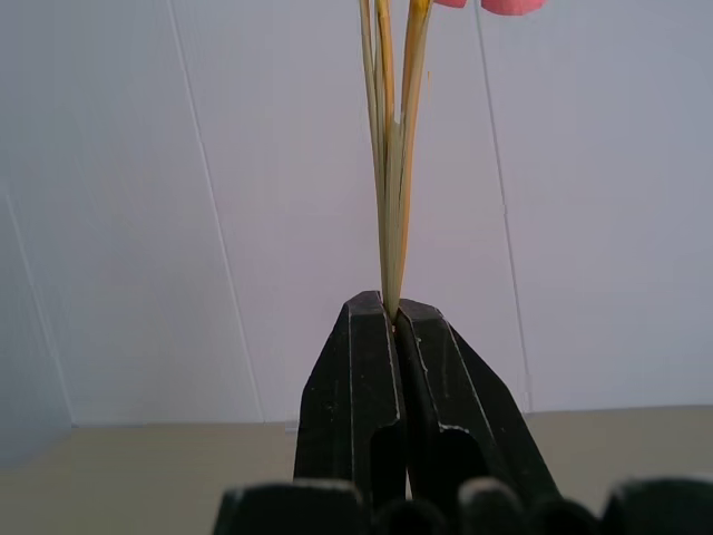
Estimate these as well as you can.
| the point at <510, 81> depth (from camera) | 50 centimetres |
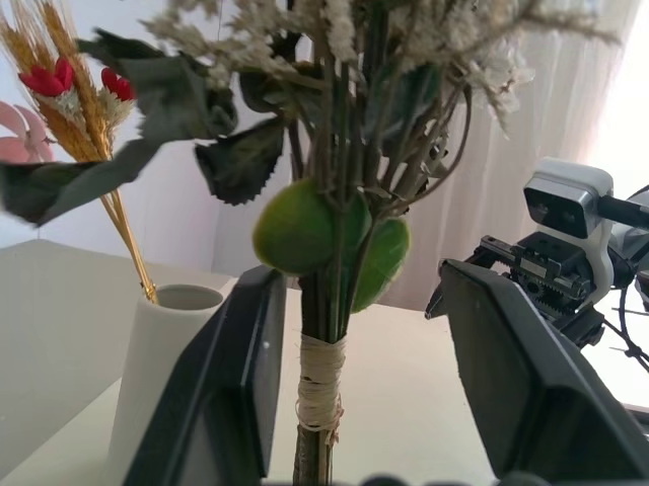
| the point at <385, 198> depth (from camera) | 9 centimetres |
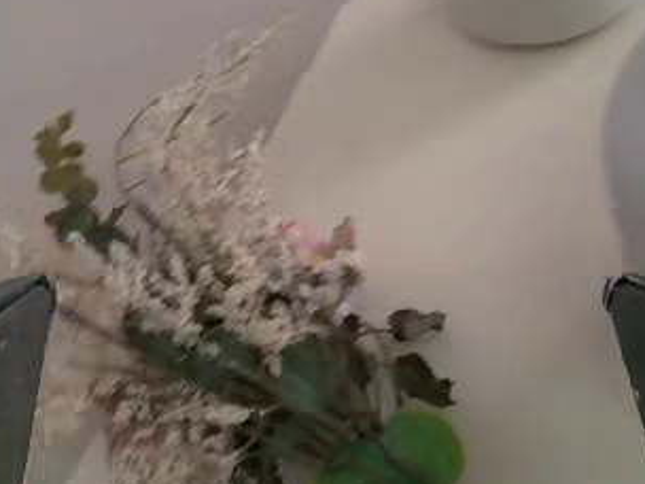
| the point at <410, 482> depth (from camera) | 23 centimetres |
